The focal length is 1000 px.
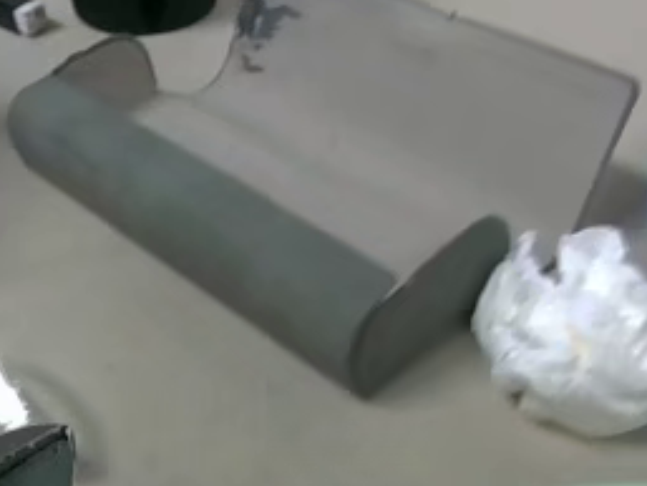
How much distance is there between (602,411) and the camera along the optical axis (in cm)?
21.0

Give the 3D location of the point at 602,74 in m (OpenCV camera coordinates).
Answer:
(0.072, -0.043, 0.267)

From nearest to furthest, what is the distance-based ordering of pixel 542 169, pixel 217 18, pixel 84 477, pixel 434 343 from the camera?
pixel 84 477 → pixel 434 343 → pixel 542 169 → pixel 217 18

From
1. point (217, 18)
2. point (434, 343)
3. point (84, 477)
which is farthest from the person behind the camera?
point (217, 18)

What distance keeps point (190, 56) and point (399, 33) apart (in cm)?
9.9

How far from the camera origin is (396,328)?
227 millimetres

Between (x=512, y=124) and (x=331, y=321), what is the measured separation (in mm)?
96

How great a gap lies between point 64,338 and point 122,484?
0.174 ft

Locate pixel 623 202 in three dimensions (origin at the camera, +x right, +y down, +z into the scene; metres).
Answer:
(0.086, -0.011, 0.294)

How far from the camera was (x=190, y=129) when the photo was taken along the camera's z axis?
13.06 inches

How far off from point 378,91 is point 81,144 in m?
0.095

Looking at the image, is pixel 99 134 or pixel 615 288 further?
pixel 99 134

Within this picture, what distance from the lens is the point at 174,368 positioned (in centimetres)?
23.9

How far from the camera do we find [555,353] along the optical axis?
8.17 inches

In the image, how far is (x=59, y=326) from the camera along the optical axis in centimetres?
25.2

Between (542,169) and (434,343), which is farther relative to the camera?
(542,169)

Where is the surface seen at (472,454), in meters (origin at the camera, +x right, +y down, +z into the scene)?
(0.033, 0.047, 0.218)

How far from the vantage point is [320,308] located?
22.3 centimetres

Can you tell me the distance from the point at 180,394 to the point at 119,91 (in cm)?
12.7

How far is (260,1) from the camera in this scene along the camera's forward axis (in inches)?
13.49

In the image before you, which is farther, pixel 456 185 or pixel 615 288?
pixel 456 185

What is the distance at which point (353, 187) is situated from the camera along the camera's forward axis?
11.99 inches

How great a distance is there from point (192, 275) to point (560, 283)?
0.094m
